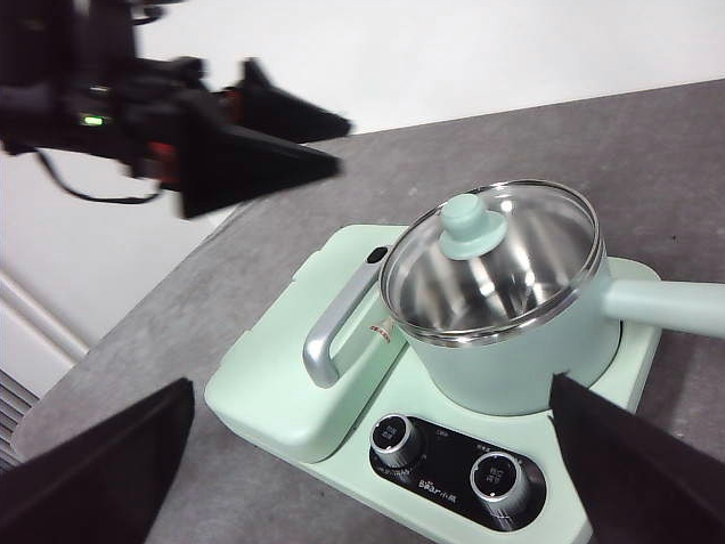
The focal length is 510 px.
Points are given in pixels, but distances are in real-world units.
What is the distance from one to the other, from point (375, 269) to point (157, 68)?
0.747ft

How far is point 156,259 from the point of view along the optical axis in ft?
5.272

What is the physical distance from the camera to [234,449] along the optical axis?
1.795ft

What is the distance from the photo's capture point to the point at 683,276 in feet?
1.454

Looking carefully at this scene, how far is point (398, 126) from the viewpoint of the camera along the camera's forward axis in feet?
3.185

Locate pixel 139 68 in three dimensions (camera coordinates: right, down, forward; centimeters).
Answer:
(-12.4, -11.4, 29.1)

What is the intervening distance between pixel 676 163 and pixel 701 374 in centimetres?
27.3

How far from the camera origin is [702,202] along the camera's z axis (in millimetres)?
492

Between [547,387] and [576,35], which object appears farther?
[576,35]

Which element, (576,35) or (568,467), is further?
(576,35)

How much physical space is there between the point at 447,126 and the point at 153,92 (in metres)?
0.672

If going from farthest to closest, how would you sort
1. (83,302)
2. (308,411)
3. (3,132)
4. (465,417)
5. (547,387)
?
(83,302)
(308,411)
(465,417)
(547,387)
(3,132)

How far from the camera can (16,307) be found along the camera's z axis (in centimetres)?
138.5

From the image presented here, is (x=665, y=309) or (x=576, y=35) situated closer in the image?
(x=665, y=309)

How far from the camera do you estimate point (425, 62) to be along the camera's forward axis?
33.15 inches

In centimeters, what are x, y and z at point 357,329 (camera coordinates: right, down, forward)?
(-0.4, 4.9, 43.8)

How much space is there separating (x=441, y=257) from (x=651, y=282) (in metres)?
0.132

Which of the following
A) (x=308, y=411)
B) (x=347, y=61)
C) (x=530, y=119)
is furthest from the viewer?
(x=347, y=61)

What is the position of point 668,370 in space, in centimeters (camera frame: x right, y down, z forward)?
(23.3, 7.5, 38.9)

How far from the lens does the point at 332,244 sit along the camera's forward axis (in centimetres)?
58.9

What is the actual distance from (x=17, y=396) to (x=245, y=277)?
1058 millimetres

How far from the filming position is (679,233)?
1.569 feet

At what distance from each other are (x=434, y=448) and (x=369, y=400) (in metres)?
0.081
